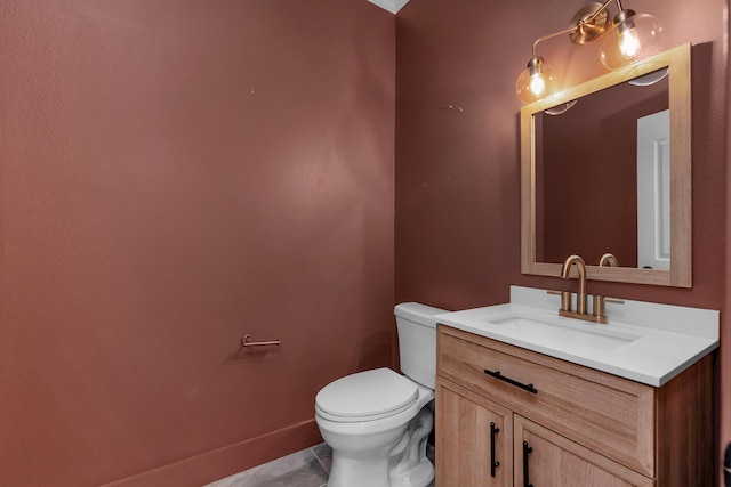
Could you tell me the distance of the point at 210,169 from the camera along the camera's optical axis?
168 centimetres

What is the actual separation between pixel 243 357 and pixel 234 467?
536 millimetres

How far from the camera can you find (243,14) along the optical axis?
176 centimetres

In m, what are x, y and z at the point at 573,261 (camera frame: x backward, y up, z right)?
(-1.32, -0.07, 0.79)

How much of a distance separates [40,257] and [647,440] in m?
2.01

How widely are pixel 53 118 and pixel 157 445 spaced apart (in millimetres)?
1443

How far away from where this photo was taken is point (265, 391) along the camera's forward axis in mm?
1837

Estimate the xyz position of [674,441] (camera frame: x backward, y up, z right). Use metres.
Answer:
(-0.83, -0.47, 0.74)

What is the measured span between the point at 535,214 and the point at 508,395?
2.56ft

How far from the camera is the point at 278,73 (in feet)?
6.09

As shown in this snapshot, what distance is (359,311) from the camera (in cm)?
214

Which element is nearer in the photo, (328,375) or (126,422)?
(126,422)

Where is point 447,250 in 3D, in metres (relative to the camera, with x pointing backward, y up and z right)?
(-1.90, -0.04, 0.44)

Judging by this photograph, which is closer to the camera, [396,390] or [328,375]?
[396,390]

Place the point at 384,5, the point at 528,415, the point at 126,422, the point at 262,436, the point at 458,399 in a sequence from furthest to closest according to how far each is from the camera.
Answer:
the point at 384,5, the point at 262,436, the point at 126,422, the point at 458,399, the point at 528,415

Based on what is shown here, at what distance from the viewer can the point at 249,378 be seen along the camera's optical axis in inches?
70.6

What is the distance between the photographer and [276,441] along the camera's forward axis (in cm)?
186

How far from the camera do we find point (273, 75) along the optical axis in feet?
6.05

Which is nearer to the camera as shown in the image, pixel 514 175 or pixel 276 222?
pixel 514 175

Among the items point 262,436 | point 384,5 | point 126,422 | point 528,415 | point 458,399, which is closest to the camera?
point 528,415

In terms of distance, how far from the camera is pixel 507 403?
1.08 metres

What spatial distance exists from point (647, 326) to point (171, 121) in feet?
6.67

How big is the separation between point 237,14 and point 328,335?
5.77 feet
